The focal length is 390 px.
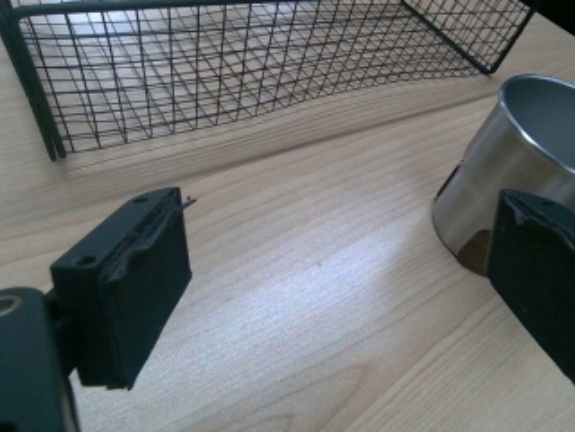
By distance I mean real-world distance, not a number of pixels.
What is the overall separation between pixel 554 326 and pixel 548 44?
0.491 meters

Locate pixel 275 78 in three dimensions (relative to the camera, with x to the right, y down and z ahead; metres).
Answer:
(-0.008, -0.102, 0.292)

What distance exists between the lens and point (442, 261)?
214mm

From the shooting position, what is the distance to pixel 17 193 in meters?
0.199

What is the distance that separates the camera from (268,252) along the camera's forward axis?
0.659 ft

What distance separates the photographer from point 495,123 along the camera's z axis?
0.563 ft

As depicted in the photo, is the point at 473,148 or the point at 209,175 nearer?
the point at 473,148

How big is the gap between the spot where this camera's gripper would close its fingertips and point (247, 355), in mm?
94

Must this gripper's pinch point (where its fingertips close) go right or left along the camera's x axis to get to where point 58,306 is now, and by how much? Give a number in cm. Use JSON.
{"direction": "left", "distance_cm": 5.3}

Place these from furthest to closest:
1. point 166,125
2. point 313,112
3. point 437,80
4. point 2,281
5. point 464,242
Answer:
1. point 437,80
2. point 313,112
3. point 166,125
4. point 464,242
5. point 2,281

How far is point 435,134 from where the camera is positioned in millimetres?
287

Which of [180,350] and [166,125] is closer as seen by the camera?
[180,350]

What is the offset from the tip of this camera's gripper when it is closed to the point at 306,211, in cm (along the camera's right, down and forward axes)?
(-0.1, 0.2, 11.4)

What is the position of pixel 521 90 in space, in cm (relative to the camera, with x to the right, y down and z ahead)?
(12.3, -6.6, 19.6)

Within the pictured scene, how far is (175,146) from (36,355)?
19.0 cm

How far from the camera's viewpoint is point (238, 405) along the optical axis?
6.14 inches

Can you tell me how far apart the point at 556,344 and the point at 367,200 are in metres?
0.162

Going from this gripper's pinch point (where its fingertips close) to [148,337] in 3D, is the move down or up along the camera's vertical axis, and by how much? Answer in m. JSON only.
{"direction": "down", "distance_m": 0.030}

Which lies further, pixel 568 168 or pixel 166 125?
pixel 166 125

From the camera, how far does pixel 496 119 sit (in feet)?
0.560

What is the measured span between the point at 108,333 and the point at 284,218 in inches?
5.86

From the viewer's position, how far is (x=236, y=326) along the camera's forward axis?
0.575 ft

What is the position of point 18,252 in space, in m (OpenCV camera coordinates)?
(-0.119, 0.016, 0.182)

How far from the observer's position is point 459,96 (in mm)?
327

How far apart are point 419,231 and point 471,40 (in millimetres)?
283

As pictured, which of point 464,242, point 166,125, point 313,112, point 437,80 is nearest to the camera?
point 464,242

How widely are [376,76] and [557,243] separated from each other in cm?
27.0
